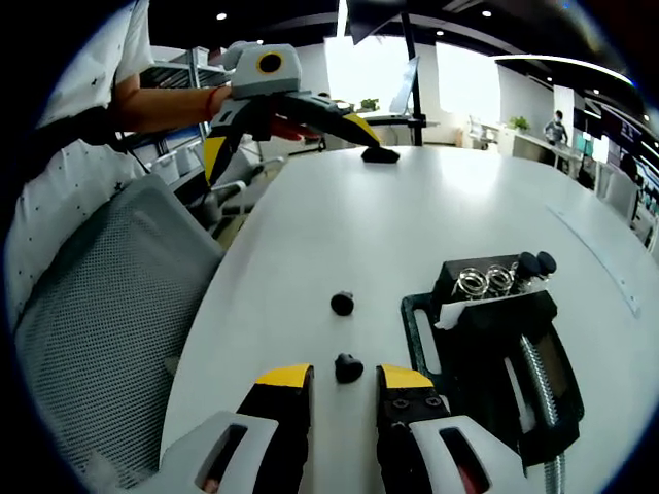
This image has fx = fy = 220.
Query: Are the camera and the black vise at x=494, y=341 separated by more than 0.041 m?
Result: yes
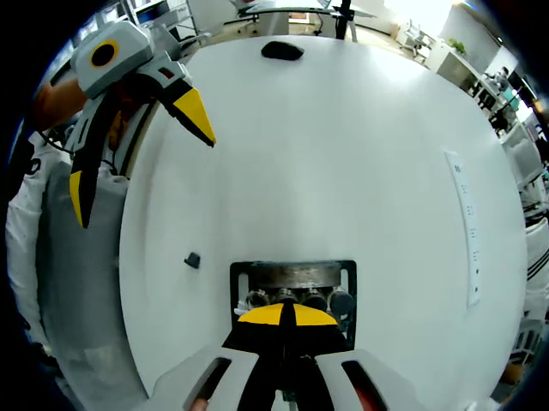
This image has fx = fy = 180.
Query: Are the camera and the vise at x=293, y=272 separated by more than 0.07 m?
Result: yes
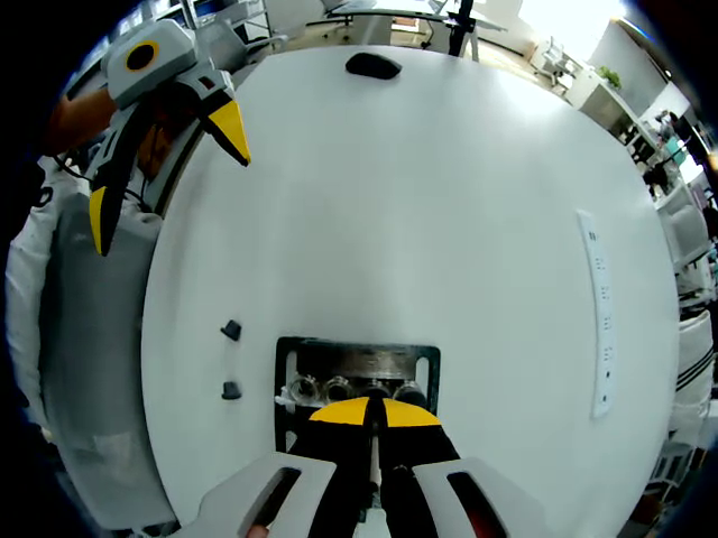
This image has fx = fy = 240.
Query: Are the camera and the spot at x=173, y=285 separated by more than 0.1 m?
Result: yes
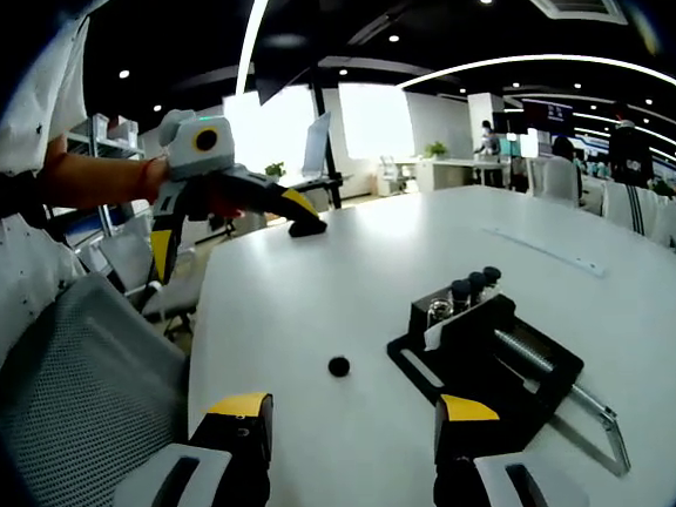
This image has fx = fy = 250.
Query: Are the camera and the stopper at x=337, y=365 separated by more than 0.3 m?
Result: no
